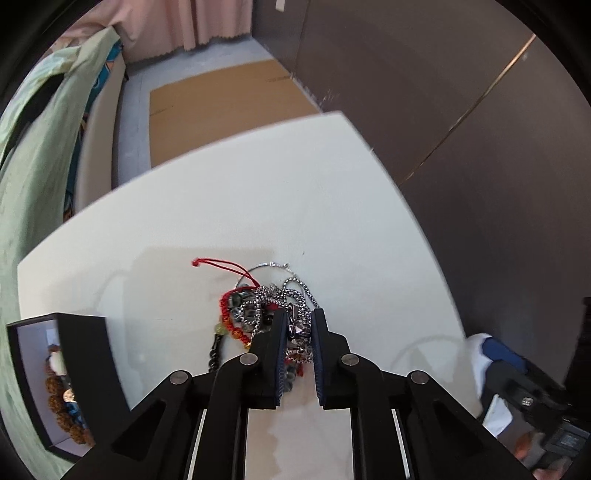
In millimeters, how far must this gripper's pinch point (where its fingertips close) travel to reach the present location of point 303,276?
37

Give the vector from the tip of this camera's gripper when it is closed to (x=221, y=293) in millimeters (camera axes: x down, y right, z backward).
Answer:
(-9, -52, -19)

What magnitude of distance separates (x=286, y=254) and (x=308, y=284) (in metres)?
0.026

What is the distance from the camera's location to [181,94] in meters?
0.740

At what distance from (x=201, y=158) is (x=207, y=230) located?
6.9 cm

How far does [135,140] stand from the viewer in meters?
0.652

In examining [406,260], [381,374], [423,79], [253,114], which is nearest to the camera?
[381,374]

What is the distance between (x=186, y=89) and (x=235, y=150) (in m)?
1.008

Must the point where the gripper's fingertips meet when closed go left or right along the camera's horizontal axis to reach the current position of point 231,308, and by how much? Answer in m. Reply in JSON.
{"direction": "left", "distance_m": 0.041}

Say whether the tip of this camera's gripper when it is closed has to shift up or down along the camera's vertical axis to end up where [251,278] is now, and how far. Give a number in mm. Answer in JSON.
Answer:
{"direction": "up", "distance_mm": 20}

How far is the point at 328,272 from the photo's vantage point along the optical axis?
16.3cm

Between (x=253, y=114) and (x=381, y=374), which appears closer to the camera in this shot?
(x=381, y=374)

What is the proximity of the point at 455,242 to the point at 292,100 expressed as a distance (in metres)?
0.807

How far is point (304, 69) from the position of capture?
2.400ft

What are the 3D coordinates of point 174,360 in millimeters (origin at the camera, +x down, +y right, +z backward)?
(74, -87, -133)

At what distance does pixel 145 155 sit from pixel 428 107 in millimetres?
907

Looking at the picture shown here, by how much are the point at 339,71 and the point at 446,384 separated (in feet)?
2.829

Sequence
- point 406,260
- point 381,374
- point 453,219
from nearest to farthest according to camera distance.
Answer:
point 381,374 < point 406,260 < point 453,219

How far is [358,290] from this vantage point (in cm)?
16.2

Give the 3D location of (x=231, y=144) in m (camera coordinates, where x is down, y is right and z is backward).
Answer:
(-0.101, -0.059, -0.180)

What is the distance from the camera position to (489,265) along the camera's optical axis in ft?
1.308

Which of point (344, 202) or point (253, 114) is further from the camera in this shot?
point (253, 114)

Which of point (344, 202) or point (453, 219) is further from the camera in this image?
point (453, 219)

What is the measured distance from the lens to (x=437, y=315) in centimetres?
16.2

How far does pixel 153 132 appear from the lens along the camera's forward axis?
0.672 meters

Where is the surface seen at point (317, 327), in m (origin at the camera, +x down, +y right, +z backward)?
(0.032, 0.009, -0.100)

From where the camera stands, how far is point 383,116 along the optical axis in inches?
20.98
